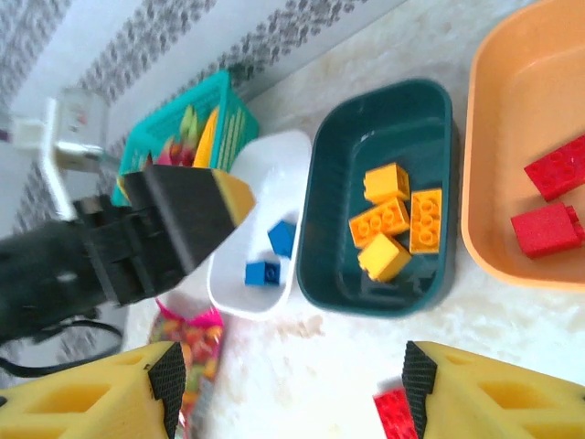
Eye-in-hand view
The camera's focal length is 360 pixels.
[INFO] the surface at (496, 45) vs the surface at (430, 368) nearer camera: The surface at (430, 368)
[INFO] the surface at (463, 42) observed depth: 42cm
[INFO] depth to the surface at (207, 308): 60cm
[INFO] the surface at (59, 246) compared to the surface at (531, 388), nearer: The surface at (531, 388)
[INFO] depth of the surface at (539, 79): 34cm
